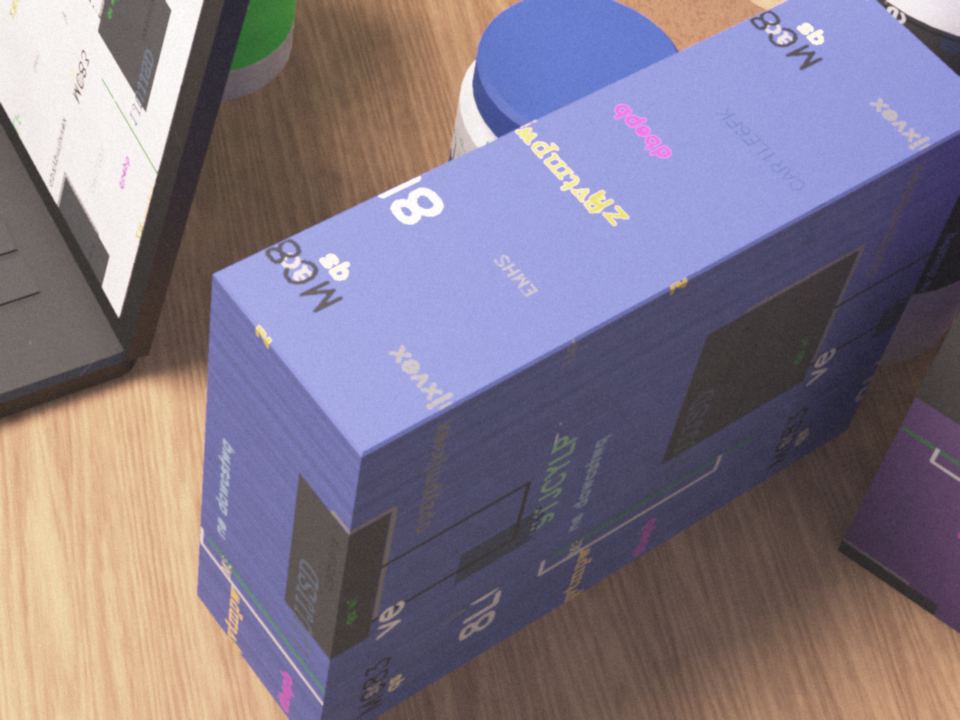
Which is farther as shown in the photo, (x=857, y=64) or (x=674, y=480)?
(x=674, y=480)

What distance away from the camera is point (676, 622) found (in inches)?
25.78

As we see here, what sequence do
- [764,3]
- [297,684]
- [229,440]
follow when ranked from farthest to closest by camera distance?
[764,3] > [297,684] > [229,440]

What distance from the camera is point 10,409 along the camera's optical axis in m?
0.663

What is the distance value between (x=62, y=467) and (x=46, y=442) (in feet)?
0.035

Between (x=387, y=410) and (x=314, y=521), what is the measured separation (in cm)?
4.9

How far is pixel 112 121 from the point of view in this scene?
643 millimetres

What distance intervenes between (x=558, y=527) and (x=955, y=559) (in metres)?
0.129

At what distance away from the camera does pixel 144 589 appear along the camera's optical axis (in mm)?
637

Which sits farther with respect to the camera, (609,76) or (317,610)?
(609,76)

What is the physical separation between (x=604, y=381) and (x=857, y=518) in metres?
0.149

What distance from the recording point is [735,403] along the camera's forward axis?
62.0cm

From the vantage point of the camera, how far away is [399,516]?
1.727 ft

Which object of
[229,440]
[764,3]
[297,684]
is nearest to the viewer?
[229,440]

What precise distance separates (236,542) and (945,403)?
8.01 inches

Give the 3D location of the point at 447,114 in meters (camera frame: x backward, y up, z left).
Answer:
(-0.768, 0.089, 0.012)

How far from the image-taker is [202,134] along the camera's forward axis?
1.988ft

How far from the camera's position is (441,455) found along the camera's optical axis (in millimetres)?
516

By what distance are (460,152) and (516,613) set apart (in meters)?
0.140

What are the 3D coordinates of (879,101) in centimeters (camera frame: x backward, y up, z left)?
(-57.9, 7.0, -10.9)

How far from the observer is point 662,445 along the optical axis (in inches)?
23.89

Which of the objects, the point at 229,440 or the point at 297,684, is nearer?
the point at 229,440

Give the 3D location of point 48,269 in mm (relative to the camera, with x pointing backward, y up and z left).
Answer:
(-688, 29, 140)
